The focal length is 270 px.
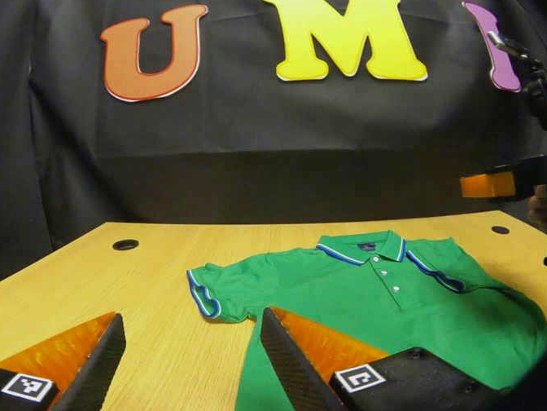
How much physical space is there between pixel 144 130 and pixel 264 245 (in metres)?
0.396

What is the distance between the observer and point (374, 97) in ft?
1.577

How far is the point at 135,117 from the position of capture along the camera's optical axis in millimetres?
512

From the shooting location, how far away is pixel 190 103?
1.655ft

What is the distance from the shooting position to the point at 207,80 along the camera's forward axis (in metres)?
0.488

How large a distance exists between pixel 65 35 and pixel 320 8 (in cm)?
69.2

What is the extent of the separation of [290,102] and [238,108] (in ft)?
0.357

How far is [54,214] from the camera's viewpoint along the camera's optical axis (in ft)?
1.867

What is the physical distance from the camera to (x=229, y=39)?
45.9cm

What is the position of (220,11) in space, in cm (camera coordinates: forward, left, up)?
(43.6, 8.7, 50.8)

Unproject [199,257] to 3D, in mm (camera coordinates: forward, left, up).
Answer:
(443, 128, -106)

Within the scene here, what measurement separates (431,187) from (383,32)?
0.410 metres

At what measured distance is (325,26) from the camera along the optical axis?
434mm

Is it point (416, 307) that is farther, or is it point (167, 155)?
point (167, 155)

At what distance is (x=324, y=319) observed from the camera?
0.921 ft

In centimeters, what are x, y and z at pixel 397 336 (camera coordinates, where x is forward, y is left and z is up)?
(23.4, -14.9, -16.2)

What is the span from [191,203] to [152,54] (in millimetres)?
429

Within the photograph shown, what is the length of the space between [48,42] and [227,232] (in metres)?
0.817

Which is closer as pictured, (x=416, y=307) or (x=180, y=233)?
(x=416, y=307)

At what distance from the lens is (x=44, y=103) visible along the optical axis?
46.3cm

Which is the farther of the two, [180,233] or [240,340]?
[180,233]
